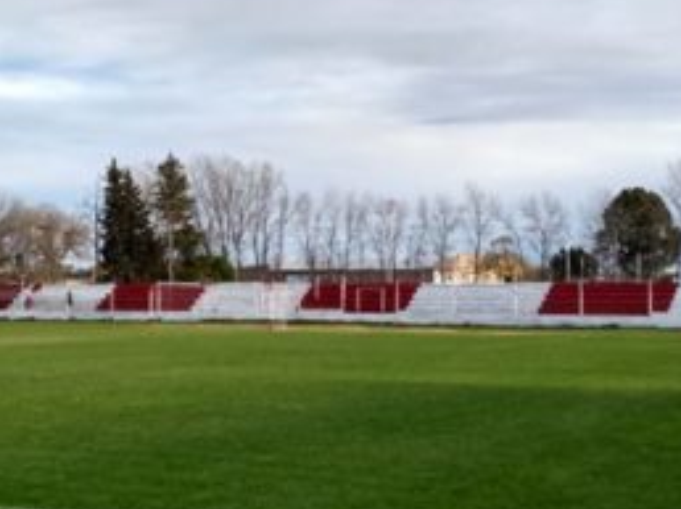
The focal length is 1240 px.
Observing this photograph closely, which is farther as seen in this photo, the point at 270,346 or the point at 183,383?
the point at 270,346

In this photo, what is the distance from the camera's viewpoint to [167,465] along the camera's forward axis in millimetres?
12046

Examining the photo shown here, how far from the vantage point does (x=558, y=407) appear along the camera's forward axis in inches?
720

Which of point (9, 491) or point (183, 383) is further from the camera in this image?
point (183, 383)

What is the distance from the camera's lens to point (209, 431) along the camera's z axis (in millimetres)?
14943

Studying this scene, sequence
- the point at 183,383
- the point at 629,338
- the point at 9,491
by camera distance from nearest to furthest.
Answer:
the point at 9,491
the point at 183,383
the point at 629,338

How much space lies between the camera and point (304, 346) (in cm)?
3810

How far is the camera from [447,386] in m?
22.1

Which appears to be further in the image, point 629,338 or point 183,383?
point 629,338

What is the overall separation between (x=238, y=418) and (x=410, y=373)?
981cm

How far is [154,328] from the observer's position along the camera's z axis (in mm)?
56351

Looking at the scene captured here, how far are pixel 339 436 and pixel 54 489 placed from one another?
4633mm

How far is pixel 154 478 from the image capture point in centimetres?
1126

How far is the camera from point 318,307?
74381mm

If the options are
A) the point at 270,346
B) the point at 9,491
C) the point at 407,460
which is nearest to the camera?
the point at 9,491

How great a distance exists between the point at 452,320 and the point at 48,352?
34.9 m

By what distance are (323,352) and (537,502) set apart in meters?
24.6

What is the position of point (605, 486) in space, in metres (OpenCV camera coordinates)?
(2.37, 2.09, 11.14)

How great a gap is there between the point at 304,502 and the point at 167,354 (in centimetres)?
2287

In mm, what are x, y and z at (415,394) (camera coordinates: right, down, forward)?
(1235, 2327, 20459)

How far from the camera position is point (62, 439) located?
46.2 feet

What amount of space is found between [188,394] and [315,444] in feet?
21.5

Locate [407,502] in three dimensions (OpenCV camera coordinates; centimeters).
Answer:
(56, 207, 1024)
